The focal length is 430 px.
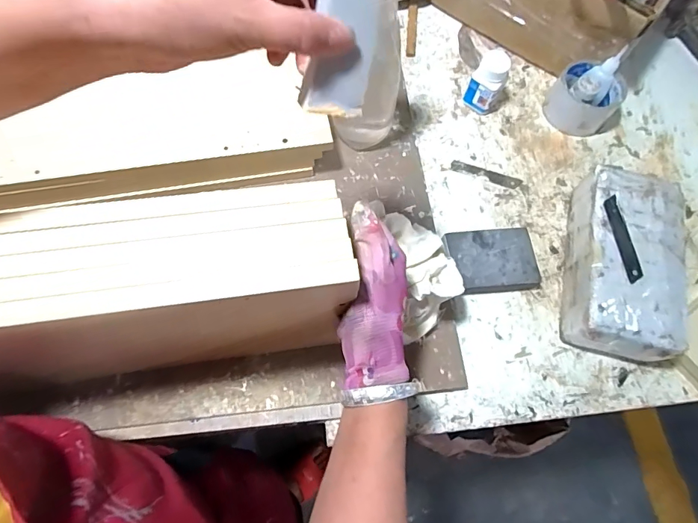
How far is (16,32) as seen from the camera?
19.3 cm

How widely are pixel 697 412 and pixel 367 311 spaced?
1.345m

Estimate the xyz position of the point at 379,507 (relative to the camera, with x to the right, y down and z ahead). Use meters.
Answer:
(0.019, 0.154, 0.270)

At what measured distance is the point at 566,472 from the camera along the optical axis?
4.050 feet

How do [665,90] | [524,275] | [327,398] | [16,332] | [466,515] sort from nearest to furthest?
[16,332]
[327,398]
[524,275]
[665,90]
[466,515]

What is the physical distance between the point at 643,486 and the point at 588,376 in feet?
3.468

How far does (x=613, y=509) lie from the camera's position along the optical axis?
1.203 metres

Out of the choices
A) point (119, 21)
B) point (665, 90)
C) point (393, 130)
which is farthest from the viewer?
point (665, 90)

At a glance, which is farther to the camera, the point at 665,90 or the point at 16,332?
the point at 665,90

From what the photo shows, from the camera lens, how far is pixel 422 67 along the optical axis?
62.5 cm

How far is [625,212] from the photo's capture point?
1.554 feet

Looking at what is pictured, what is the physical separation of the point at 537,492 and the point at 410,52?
1.177 metres

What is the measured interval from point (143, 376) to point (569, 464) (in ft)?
4.123

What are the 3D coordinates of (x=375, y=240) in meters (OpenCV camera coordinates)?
(0.020, -0.016, 0.320)

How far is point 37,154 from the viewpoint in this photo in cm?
49.3

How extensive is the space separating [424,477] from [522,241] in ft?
3.011

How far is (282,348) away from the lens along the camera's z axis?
44.3 centimetres

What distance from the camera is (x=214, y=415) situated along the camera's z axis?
426 millimetres

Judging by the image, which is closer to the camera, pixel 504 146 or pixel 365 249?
pixel 365 249

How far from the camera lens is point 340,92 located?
9.58 inches

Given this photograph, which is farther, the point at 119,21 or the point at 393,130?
the point at 393,130

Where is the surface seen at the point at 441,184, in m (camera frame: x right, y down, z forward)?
(0.119, -0.099, 0.553)

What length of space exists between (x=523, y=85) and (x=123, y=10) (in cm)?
57.5
